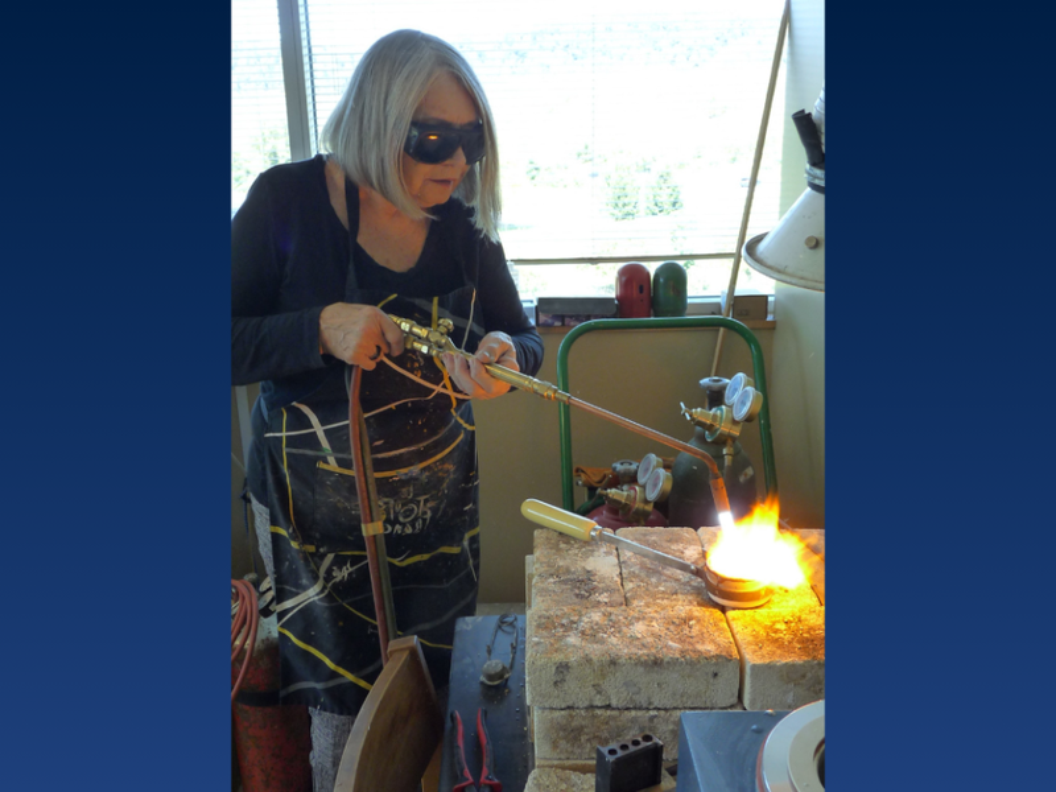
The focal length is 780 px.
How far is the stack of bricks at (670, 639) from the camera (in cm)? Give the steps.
Edges: (526, 648), (824, 648)
Real size ≈ 25.2 cm
Size in pixels = 824 - 526 = 298 px
Depth = focal length × real size / size in pixels = 780 × 25.2 / 298 = 66.0 cm
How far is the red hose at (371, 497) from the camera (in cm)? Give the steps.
Edges: (350, 376), (388, 649)
Real size ≈ 27.9 cm
Size in pixels = √((388 - 350)² + (649 - 376)²) = 276 px
Depth = focal length × real size / size in pixels = 780 × 27.9 / 276 = 78.8 cm
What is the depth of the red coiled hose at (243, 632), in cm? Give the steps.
Edges: (234, 579), (234, 699)
Real size ≈ 18.9 cm
Size in pixels = 699 - 579 = 120 px
Depth = focal length × real size / size in pixels = 780 × 18.9 / 120 = 122.8 cm
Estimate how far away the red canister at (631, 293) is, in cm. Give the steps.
Edges: (633, 262), (633, 318)
Real size ≈ 12.8 cm
Size in pixels = 318 - 262 = 56 px
Depth = focal length × real size / size in pixels = 780 × 12.8 / 56 = 178.3 cm
